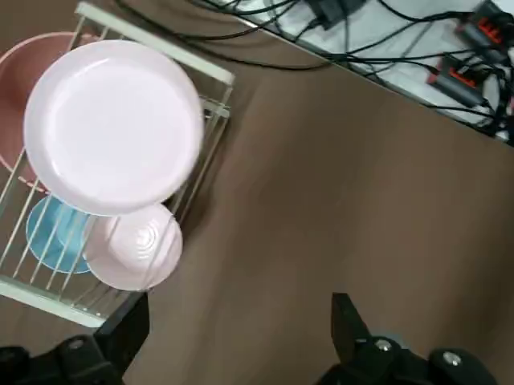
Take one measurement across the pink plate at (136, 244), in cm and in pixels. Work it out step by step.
True span ≈ 12.1 cm
Edge pixels: (85, 259), (182, 241)
Span in pixels = √((182 − 85)² + (259 − 241)²) = 99 px
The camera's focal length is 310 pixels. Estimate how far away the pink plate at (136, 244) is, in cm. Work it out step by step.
Distance = focal length × true span / span in pixels = 310 × 12.1 / 99 = 37.9 cm
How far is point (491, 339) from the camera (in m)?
0.58
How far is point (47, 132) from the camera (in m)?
0.33
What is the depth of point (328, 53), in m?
0.54
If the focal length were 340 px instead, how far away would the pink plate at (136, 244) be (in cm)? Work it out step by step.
Distance = focal length × true span / span in pixels = 340 × 12.1 / 99 = 41.6 cm
